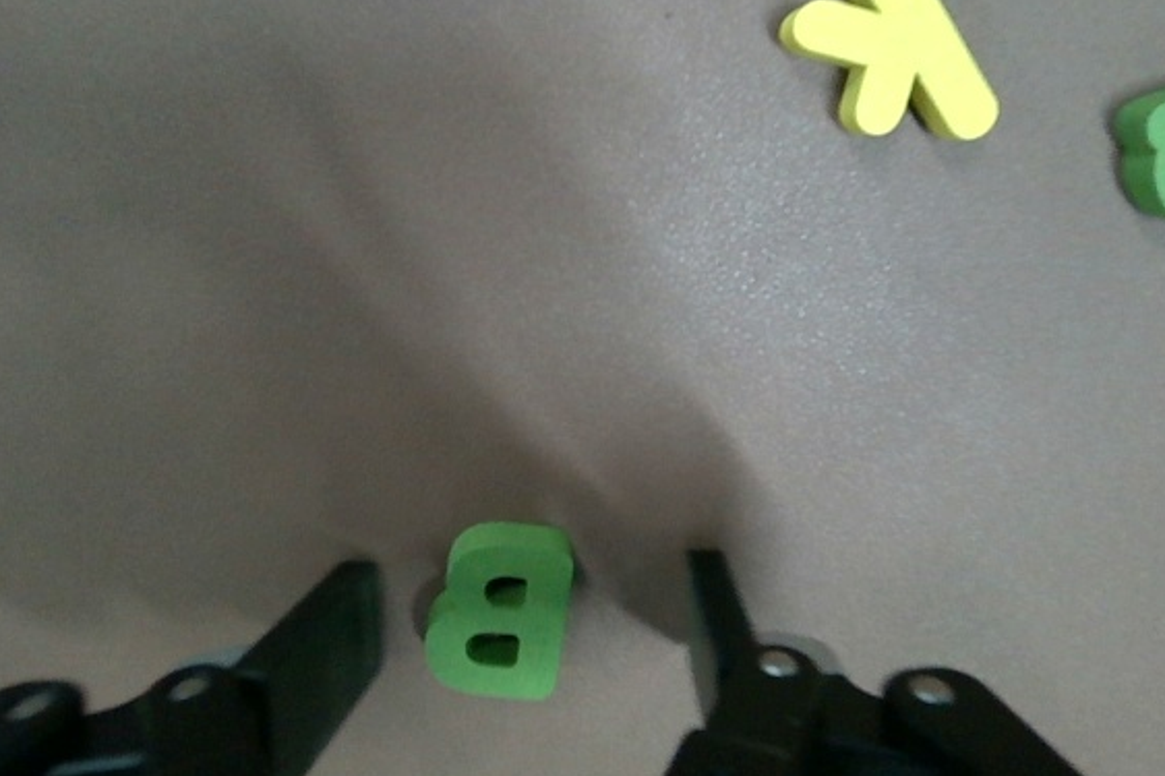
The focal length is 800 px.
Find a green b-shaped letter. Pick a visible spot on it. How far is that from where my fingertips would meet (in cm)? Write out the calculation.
Where the fingertips would meet: pixel (529, 584), depth ≈ 16.4 cm
Green b-shaped letter: pixel (501, 609), depth ≈ 14.1 cm
Ahead = object depth - fingertip depth = 14.1 - 16.4 = -2.3 cm
Right of the fingertips ≈ -0.3 cm
Down from the fingertips ≈ -0.4 cm
Total distance = √(ahead² + right² + down²) = √((-2.3)² + (-0.3)² + (-0.4)²) = 2.4 cm
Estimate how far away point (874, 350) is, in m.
0.143
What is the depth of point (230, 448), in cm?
14.0
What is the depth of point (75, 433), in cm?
13.8
